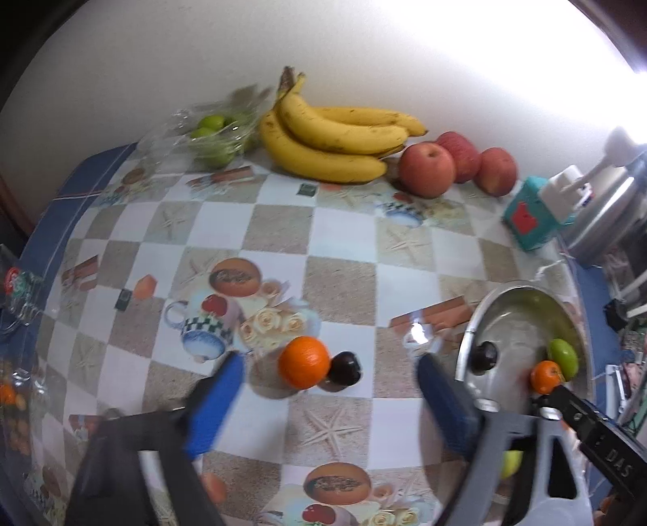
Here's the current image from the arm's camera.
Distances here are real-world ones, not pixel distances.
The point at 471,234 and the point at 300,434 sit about 11.5 inches from each other.
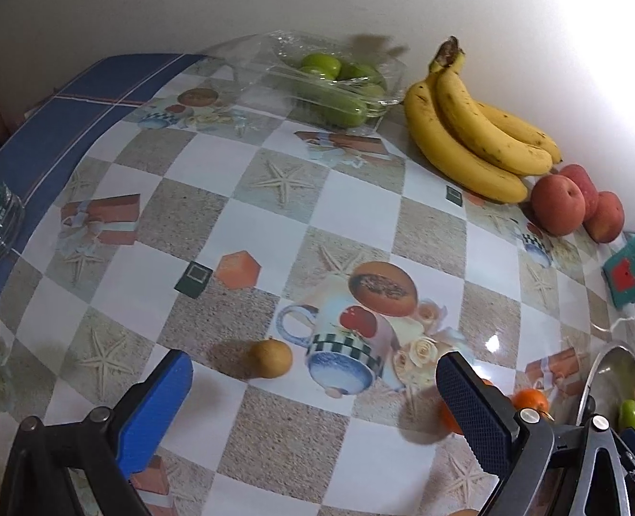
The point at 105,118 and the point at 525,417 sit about 17.6 inches from each other.
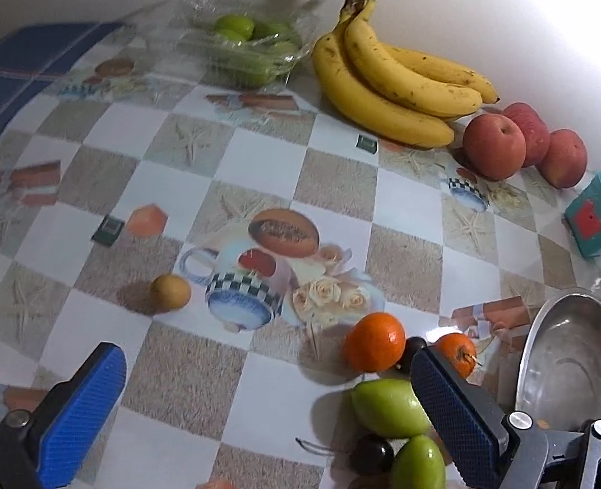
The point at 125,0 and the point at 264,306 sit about 19.3 inches from each other.
